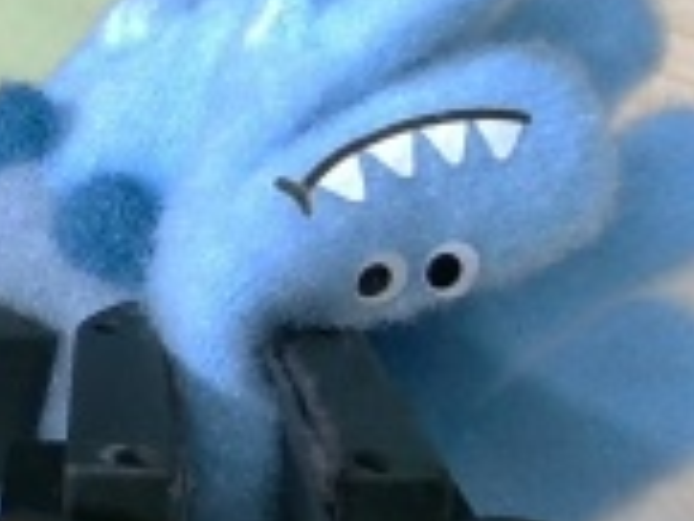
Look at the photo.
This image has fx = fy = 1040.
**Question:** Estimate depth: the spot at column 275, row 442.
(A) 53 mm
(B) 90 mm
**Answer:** B

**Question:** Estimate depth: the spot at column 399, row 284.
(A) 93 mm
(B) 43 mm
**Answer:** A

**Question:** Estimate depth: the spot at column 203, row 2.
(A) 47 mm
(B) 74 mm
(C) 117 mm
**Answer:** C

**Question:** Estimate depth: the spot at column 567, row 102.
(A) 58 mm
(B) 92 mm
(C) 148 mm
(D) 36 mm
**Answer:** B

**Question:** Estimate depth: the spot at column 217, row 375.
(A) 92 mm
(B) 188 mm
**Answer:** A

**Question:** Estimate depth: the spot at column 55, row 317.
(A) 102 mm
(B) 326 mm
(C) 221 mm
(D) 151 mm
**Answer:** A

